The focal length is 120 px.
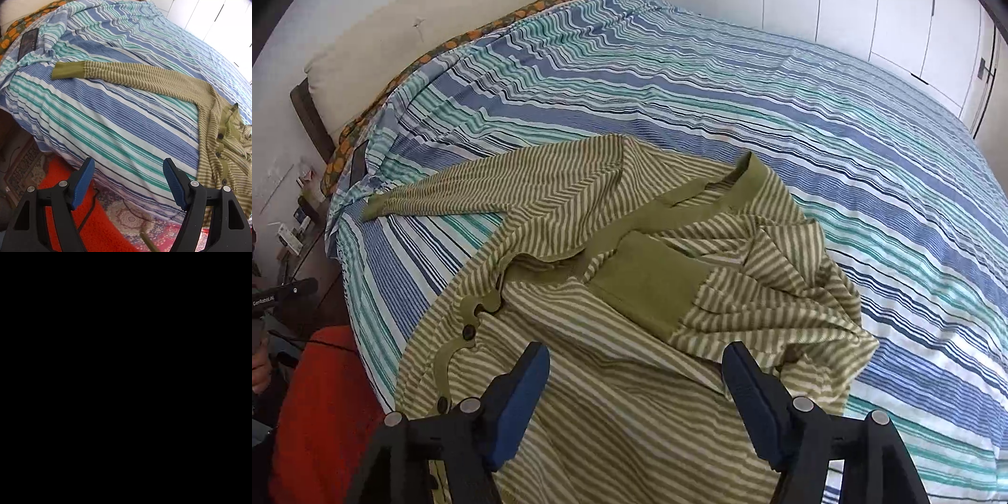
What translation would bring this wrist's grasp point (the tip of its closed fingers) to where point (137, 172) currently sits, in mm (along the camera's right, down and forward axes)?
(16, 37, 50)

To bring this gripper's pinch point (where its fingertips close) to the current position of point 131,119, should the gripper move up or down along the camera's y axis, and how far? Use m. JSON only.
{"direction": "up", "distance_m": 0.050}

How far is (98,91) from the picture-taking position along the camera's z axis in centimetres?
24.1

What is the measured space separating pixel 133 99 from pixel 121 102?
3.1 centimetres

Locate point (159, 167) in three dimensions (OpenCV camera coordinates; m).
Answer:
(0.059, 0.071, 0.193)

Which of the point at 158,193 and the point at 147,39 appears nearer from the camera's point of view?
the point at 158,193

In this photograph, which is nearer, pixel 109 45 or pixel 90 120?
pixel 90 120

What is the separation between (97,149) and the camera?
18.7 centimetres

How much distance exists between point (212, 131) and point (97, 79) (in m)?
0.320

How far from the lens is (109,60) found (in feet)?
1.039

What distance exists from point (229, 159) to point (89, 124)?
0.347m

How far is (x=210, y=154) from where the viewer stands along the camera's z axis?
0.722ft

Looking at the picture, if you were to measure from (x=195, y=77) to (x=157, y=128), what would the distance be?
351 mm

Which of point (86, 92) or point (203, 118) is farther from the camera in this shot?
point (203, 118)

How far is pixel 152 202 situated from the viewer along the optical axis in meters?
0.177

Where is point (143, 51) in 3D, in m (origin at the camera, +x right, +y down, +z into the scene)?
(0.064, -0.276, 0.377)

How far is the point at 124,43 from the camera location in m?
0.380

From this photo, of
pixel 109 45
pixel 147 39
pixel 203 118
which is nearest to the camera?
pixel 203 118

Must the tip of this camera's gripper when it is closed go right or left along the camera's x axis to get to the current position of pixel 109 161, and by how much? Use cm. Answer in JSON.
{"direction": "left", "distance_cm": 3.0}

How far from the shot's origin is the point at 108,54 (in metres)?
0.331

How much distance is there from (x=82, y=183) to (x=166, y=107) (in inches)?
9.57

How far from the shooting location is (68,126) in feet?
0.646

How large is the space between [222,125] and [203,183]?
206mm

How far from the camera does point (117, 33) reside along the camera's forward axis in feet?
1.311

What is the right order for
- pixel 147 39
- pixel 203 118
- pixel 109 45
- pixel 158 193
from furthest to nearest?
pixel 147 39 → pixel 109 45 → pixel 203 118 → pixel 158 193

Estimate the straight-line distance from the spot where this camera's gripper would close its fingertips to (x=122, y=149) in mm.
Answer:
63

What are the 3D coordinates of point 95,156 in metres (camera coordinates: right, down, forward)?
(-0.048, 0.048, 0.183)
